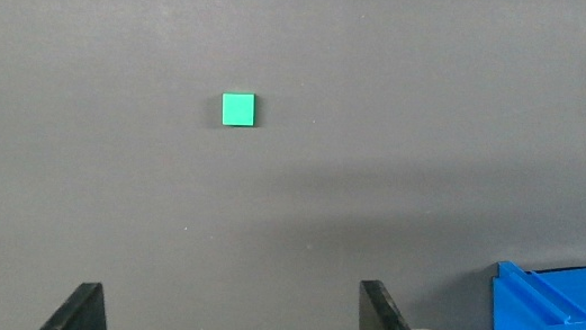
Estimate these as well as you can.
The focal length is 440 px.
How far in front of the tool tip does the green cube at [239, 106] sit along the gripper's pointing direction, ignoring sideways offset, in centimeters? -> Close to 34.3 centimeters.
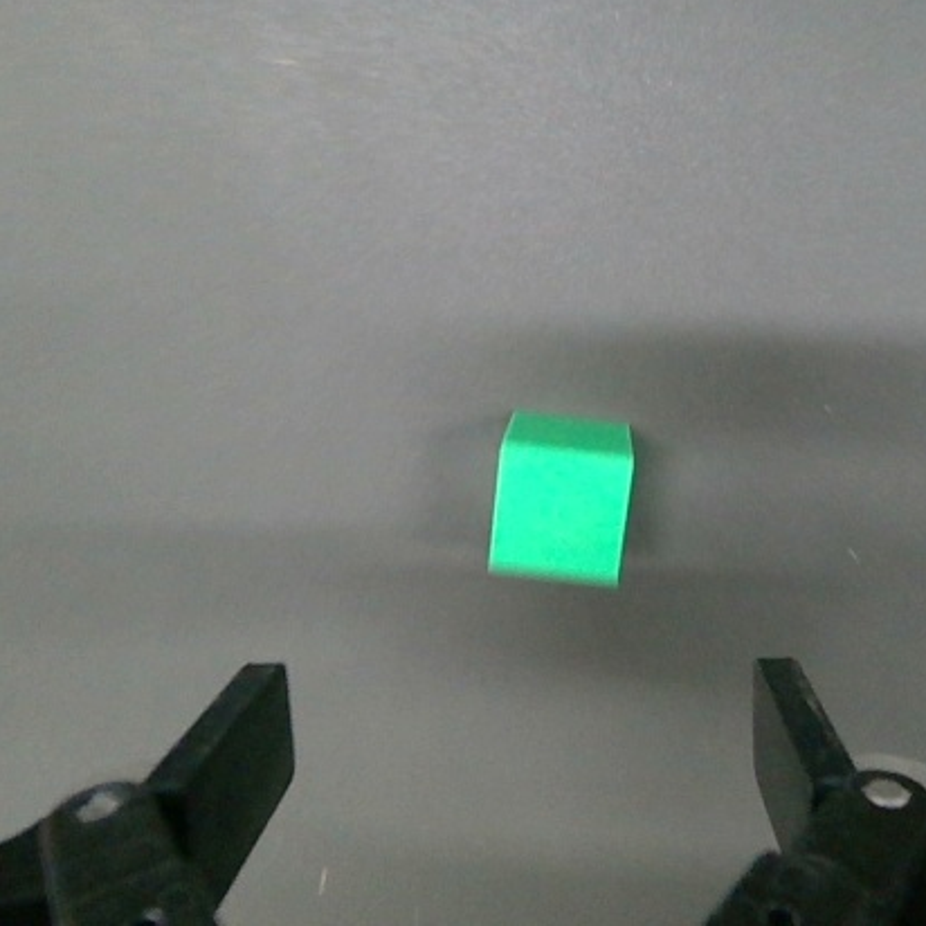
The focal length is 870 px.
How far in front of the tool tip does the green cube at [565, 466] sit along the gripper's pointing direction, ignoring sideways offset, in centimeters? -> Close to 5.6 centimeters.
